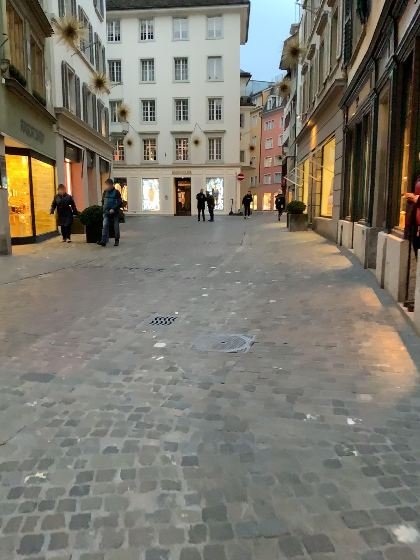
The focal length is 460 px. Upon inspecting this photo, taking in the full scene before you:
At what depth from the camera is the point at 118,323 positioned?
178 inches

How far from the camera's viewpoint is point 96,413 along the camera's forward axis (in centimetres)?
271

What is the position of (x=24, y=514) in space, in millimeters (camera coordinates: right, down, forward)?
(-747, 970, 1876)

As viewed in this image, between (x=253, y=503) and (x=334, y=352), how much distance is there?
1936 millimetres

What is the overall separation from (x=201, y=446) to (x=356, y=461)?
0.74m

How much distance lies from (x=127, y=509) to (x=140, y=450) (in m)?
0.43

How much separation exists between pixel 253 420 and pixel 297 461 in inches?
17.9

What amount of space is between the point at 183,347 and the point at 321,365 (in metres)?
1.13

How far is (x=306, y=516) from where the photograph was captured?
1.81 metres

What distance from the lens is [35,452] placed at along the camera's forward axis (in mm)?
2316

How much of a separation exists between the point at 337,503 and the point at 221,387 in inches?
49.6

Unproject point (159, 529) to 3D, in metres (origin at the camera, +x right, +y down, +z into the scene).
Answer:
(-0.19, 0.97, 1.76)

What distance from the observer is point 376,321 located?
14.5 ft

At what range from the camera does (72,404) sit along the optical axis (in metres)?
2.83

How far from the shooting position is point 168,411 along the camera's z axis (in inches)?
107

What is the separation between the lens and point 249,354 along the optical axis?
11.9ft

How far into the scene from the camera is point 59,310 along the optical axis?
4.97 meters

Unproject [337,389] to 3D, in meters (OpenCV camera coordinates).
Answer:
(0.81, 0.73, 2.95)
